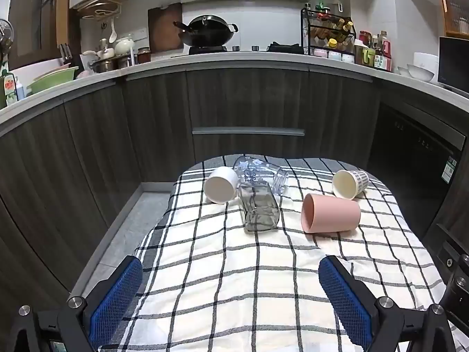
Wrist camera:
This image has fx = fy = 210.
Query: So how far away from us is the white paper cup at (220, 187) in this picture (inches)? Return JSON.
Result: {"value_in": 18.1}
Query: how wide the white paper cup at (220, 187) is (inches)? Return JSON.
Result: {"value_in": 2.7}
Query: How far apart are the white paper cup at (220, 187) and the pink cup at (324, 212) in real space, point to point (inches)? Return JSON.
Result: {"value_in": 8.7}
Query: Quick one: depth of the pink cup at (324, 212) (inches)? Return JSON.
Result: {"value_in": 14.1}
